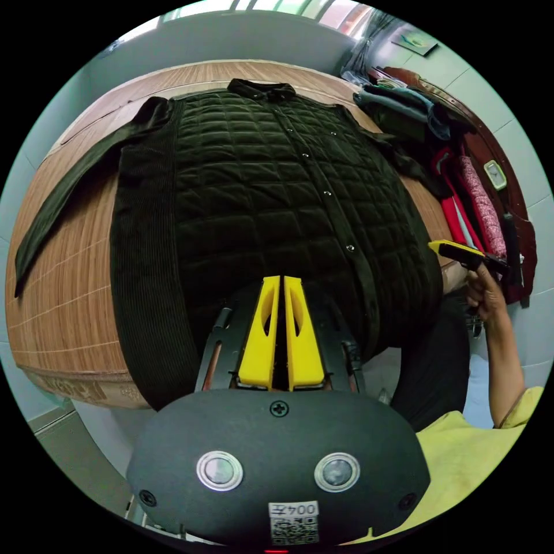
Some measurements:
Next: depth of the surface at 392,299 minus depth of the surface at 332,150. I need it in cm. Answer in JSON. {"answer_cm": -4.2}
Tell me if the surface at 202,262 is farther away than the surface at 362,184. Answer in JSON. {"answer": false}
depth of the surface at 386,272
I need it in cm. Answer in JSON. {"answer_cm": 23.2}
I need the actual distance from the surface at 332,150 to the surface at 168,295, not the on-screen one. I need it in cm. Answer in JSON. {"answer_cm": 39.6}
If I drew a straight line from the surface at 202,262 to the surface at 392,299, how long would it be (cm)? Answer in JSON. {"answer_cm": 28.3}
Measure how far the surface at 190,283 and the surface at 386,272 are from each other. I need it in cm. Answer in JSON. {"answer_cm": 28.2}
